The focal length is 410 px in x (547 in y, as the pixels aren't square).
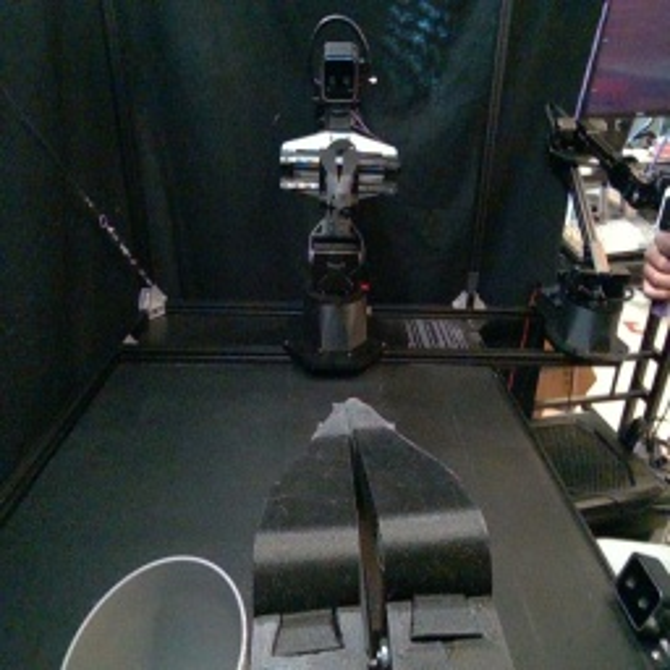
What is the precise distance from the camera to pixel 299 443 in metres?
0.651
